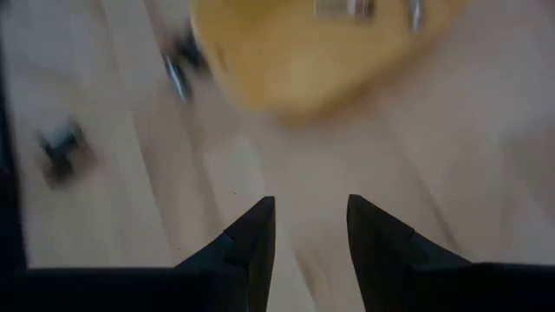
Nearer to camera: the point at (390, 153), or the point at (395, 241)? point at (395, 241)
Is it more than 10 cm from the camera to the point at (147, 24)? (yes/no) yes
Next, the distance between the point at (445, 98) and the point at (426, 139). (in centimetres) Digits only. 2.9
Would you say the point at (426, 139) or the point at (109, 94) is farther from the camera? point at (109, 94)
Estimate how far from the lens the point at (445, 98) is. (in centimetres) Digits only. 17.7
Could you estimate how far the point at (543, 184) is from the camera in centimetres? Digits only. 15.4
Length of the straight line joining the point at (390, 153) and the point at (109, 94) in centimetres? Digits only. 26.0
